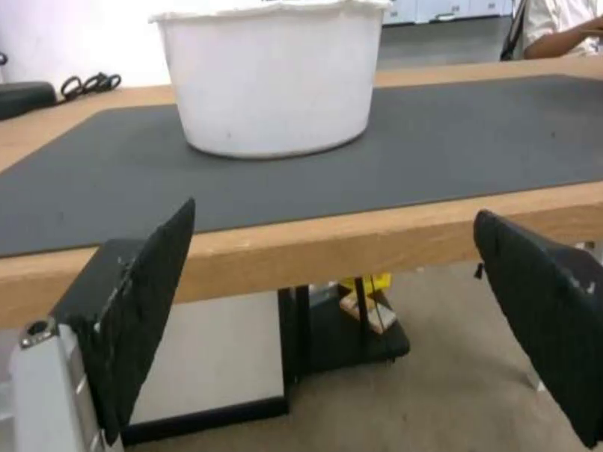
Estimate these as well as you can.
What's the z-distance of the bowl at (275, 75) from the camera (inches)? 11.5 inches.
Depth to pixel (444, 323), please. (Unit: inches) 55.5 inches.
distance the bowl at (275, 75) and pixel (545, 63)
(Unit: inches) 31.7 inches.
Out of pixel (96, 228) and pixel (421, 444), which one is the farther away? Pixel (421, 444).
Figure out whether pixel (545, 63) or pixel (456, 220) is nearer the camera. Pixel (456, 220).
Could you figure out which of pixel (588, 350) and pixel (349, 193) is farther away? Pixel (349, 193).
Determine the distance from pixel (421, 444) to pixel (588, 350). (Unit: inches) 42.5 inches.
